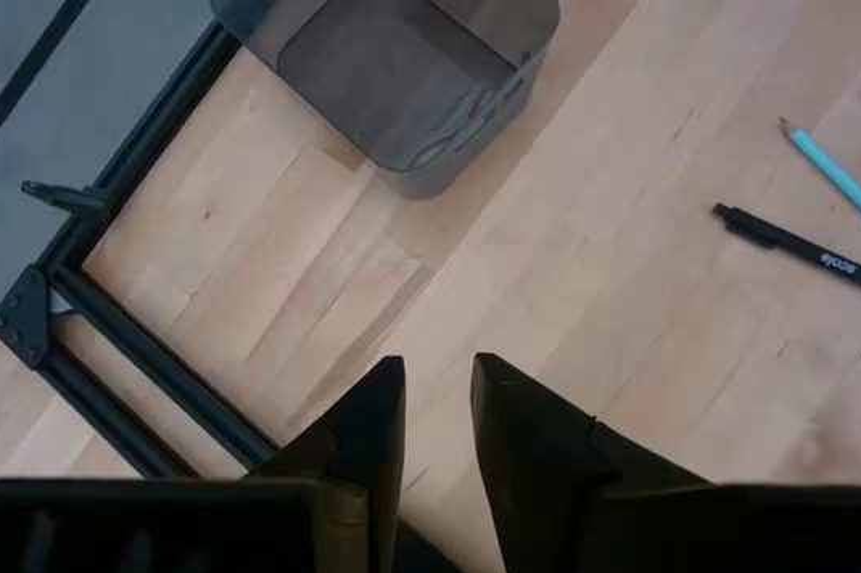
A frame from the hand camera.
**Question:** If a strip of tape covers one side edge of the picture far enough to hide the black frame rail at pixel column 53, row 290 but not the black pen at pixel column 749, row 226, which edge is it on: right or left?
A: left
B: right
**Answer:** A

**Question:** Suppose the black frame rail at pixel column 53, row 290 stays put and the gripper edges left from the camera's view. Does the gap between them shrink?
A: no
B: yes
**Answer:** B

